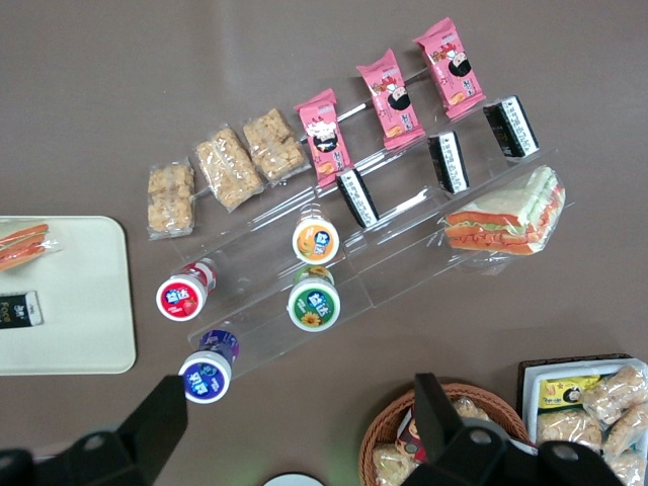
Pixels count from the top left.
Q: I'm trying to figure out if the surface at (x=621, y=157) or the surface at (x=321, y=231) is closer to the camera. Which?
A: surface at (x=321, y=231)
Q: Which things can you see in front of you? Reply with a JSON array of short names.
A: ["clear stepped stand", "pink snack packets", "black-and-white wrapped bars", "wrapped sandwiches", "clear-wrapped beige snack blocks", "small round-lidded bottles", "pale flat tray", "wicker basket", "white bin of packaged snacks", "yellow packet", "black gripper"]
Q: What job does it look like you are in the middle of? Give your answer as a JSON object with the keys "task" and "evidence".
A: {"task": "seems to be arranging or picking packaged snacks on a display", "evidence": "similar items are lined up in groups on a display stand, with more items on a tray, in a basket and in a bin nearby"}
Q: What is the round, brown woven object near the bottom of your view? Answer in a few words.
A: A wicker basket
